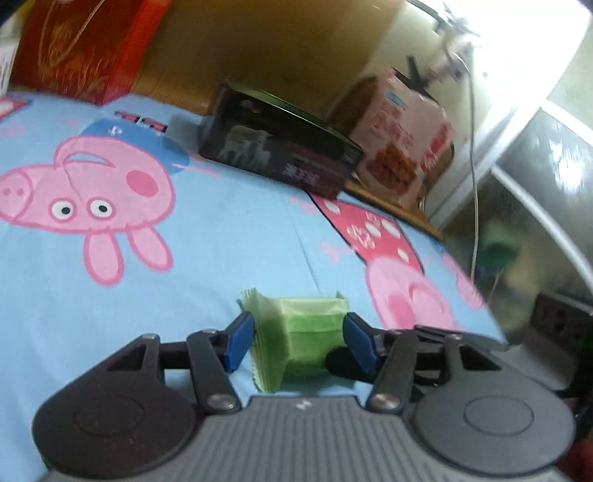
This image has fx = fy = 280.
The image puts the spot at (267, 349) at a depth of 139 millimetres.
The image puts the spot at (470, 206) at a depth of 653 millimetres.
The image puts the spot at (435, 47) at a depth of 408 millimetres.
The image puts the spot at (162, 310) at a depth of 133 millimetres.
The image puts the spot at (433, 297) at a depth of 330 millimetres.
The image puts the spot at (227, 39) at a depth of 325 millimetres.
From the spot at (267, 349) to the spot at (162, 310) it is 60 millimetres.
